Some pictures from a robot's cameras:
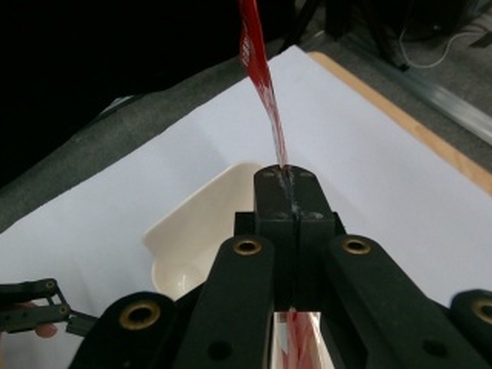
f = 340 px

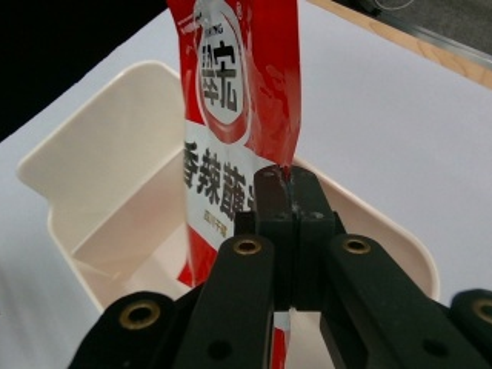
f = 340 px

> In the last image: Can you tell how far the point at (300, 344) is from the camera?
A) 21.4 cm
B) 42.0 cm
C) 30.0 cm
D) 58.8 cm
A
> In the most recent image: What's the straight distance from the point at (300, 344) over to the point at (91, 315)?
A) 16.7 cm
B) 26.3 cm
A
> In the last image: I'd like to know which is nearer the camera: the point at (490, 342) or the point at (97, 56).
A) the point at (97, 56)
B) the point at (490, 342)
B
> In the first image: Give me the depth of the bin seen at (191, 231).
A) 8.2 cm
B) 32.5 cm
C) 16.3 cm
B
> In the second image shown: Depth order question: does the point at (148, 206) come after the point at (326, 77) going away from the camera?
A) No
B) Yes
A
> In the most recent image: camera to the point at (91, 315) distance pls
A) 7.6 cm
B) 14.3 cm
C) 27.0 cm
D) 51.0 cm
C
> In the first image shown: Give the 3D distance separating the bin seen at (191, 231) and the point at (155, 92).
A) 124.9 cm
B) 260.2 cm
A
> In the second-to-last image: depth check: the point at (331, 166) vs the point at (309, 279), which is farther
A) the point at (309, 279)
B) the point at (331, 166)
B
